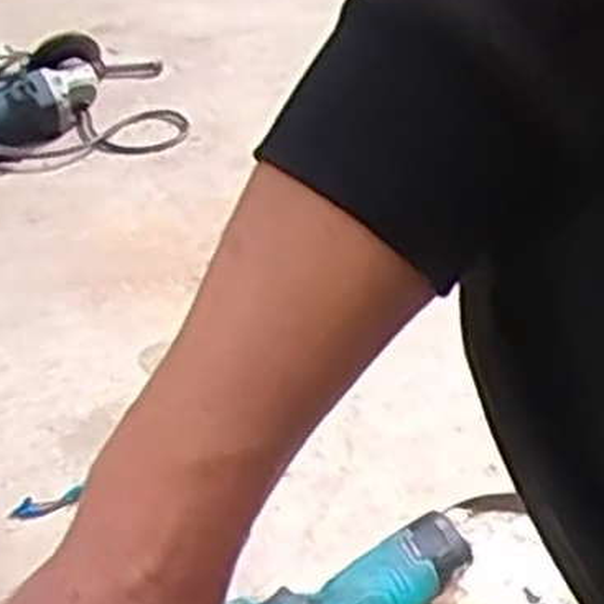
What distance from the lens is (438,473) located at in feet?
2.818

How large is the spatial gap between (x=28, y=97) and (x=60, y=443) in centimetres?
54.2

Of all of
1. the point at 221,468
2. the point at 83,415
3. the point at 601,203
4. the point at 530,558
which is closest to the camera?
the point at 221,468

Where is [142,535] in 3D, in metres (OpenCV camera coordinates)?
(-0.045, 0.066, 0.308)

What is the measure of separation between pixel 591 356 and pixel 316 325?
9.0cm

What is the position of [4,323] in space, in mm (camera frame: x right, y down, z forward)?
(-276, 20, 1019)

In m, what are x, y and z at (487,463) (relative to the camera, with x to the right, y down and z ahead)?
(0.144, 0.126, 0.867)

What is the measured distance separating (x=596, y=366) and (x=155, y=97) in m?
1.143

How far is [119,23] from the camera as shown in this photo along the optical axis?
1.595 m

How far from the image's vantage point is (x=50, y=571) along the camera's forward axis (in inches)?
12.76

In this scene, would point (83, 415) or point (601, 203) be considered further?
point (83, 415)

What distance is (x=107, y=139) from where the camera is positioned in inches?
52.47

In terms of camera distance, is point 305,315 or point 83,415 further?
point 83,415

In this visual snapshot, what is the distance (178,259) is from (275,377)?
2.722 feet

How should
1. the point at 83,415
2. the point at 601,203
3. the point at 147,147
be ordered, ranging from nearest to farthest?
the point at 601,203, the point at 83,415, the point at 147,147

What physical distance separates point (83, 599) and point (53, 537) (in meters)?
0.538

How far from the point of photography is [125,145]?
52.87 inches

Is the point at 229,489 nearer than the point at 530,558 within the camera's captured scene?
Yes

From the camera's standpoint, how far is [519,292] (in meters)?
0.345

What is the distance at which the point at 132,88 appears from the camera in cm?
143.2

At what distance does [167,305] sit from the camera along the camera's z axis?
106.2cm

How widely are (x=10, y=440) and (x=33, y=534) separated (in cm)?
10.8

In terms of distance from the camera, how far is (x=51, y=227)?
116.4 cm
